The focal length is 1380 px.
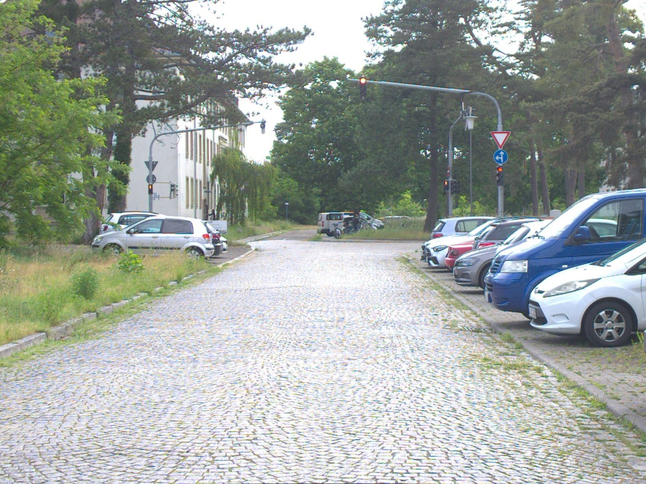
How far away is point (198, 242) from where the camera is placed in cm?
4239

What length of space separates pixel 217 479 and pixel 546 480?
193 centimetres

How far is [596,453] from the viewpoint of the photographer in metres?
9.40

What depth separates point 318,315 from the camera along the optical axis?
20834 millimetres

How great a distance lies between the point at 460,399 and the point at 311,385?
141 centimetres

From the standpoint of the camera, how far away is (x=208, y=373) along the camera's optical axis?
1338 centimetres

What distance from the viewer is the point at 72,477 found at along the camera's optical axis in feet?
27.0

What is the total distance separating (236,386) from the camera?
1238 cm

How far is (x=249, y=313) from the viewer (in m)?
21.2

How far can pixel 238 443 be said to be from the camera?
923 centimetres

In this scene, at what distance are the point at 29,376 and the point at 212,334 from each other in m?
4.45

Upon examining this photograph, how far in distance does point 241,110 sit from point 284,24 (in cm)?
445

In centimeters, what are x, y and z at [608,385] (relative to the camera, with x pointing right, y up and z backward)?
(267, -134, -1295)

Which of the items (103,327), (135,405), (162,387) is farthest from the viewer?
(103,327)

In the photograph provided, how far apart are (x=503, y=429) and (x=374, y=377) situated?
316 cm

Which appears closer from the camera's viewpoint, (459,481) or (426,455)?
(459,481)

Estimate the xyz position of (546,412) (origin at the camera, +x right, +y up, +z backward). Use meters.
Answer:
(1.83, -1.38, -11.33)

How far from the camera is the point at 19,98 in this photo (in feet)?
129

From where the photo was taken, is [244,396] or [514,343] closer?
[244,396]

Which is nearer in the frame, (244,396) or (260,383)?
(244,396)

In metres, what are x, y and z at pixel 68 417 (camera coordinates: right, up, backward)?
(-1.96, -1.34, -10.67)

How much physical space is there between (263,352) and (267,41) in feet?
158

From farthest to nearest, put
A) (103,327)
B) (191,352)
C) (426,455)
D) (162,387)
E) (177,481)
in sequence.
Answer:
(103,327) → (191,352) → (162,387) → (426,455) → (177,481)
